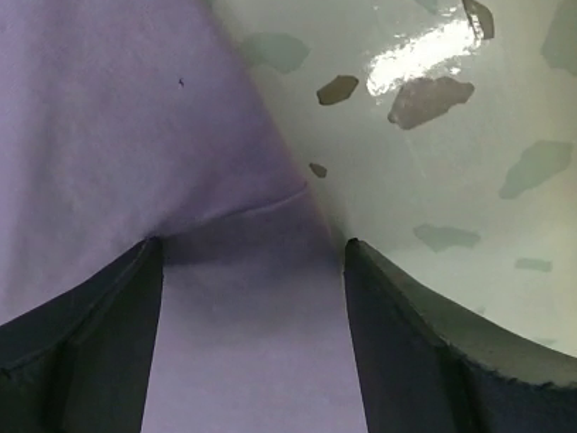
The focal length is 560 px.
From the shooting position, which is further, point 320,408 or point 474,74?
point 320,408

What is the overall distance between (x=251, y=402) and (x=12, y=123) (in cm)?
11.0

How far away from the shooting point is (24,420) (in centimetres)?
6.3

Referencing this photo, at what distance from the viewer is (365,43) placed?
0.130 m

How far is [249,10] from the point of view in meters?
0.125

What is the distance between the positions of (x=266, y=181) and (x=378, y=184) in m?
0.029

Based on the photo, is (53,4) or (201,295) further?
(201,295)

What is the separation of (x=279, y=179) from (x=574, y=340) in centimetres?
10.6

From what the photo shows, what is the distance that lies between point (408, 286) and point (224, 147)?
5.8 centimetres

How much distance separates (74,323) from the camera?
89 mm

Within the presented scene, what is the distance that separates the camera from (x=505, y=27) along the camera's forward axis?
0.428 ft

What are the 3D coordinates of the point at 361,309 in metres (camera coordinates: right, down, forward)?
(0.017, 0.022, 0.133)

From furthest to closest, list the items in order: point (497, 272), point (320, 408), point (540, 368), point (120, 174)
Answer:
point (320, 408) → point (497, 272) → point (120, 174) → point (540, 368)

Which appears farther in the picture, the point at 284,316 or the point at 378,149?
the point at 284,316

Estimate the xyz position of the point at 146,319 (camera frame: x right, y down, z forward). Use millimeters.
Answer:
(-33, 24, 127)

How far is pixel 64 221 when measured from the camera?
0.146 m

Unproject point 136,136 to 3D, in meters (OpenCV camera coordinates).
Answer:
(-0.038, -0.020, 0.137)

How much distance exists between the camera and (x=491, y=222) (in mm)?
155

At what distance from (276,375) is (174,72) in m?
0.098

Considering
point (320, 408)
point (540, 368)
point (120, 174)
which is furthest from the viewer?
point (320, 408)

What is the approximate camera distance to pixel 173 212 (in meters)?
0.147

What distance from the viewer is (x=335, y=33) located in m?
0.129

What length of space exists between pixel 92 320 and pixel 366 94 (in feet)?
0.272
